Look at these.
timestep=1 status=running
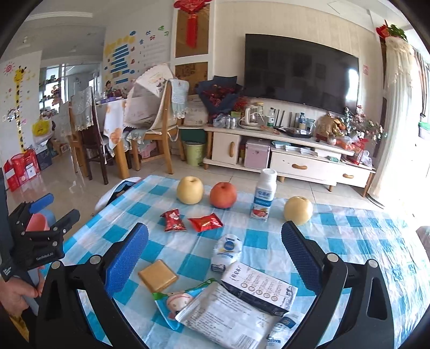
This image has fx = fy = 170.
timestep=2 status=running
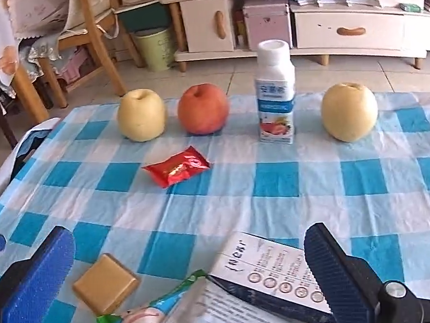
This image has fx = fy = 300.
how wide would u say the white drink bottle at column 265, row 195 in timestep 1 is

49 mm

